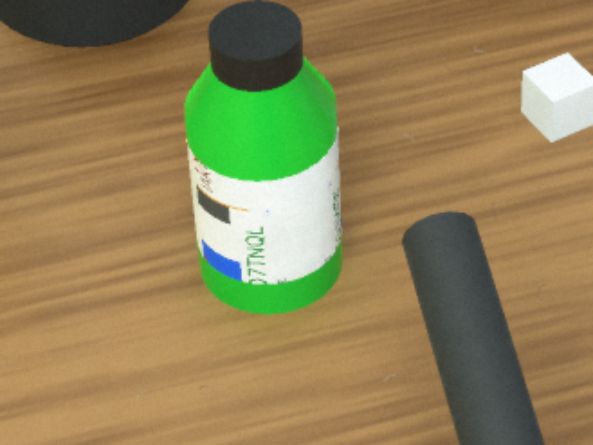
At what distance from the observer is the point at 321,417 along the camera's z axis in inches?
29.15

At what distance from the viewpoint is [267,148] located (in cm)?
72.1

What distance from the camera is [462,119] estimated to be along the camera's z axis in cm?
84.0

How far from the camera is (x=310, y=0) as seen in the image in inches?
35.16

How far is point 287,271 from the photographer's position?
29.93 inches

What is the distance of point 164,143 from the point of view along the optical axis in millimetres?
837

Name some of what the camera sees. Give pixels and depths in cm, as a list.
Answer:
- bottle (264,164): 72.4 cm
- cube (559,98): 81.6 cm

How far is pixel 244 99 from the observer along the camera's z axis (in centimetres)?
71.8
